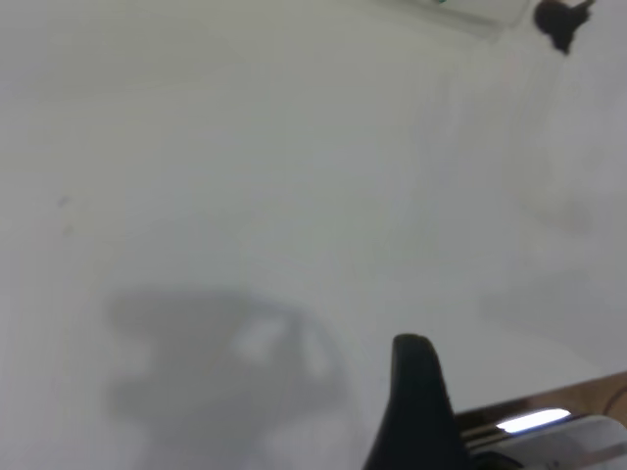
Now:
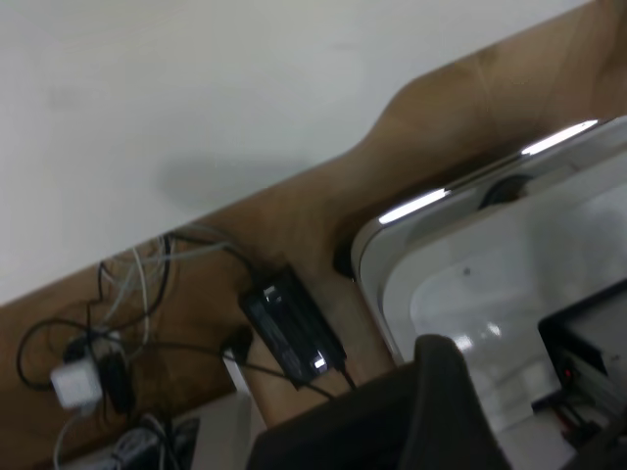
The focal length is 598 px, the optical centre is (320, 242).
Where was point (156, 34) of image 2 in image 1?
[236, 333]
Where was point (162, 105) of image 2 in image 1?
[224, 391]
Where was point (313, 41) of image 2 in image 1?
[363, 362]
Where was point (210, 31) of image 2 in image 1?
[280, 338]
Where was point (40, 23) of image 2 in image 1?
[144, 305]
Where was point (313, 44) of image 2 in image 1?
[363, 365]
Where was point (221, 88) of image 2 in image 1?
[278, 386]
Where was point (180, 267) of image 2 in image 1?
out of view
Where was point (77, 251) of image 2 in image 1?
out of view
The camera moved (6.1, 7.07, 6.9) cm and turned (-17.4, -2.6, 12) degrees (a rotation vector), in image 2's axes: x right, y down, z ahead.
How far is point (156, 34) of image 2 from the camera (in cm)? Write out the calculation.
Match in image 1: (236, 333)
Lens distortion: small
Corrected for the turn = (236, 333) rotated by (17.4, 2.6, -12) degrees = (265, 164)
Parallax in y = 164 − 34 = 130 px
Pixels from centre = 164 − 242 = -78 px
Depth = (focal length × move down − pixels from centre × move ahead) ÷ parallax = (598 × 7.07 − (-78) × 6.9) ÷ 130 = (4227.86 − (-538.2)) ÷ 130 = 4766.06 ÷ 130 = 36.7 cm
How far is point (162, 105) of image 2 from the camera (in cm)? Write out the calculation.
Match in image 1: (224, 391)
Lens distortion: small
Corrected for the turn = (224, 391) rotated by (17.4, 2.6, -12) degrees = (267, 221)
Parallax in y = 221 − 105 = 116 px
Pixels from centre = 221 − 242 = -21 px
Depth = (focal length × move down − pixels from centre × move ahead) ÷ parallax = (598 × 7.07 − (-21) × 6.9) ÷ 116 = (4227.86 − (-144.9)) ÷ 116 = 4372.76 ÷ 116 = 37.7 cm
